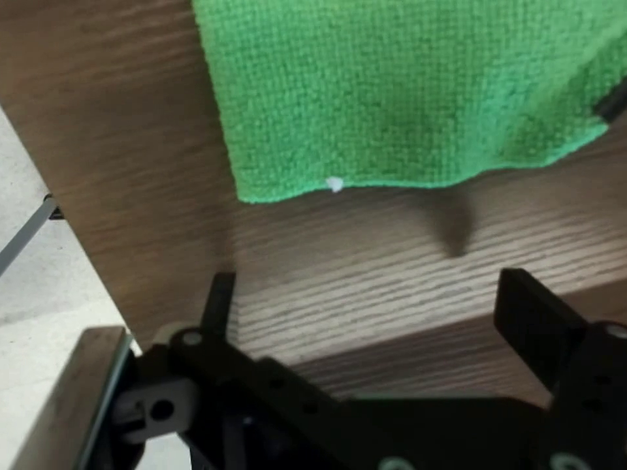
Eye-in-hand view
the spot at <381, 382> or the spot at <302, 284> nearer camera: The spot at <302, 284>.
the spot at <328, 330> or the spot at <198, 58> nearer camera: The spot at <198, 58>.
line length the spot at <381, 382> to the spot at <198, 58>: 14.3 cm.
the spot at <400, 76> distance from viewpoint: 13.3 cm.
spatial distance the spot at <400, 76> to the spot at <302, 284>: 7.8 cm.
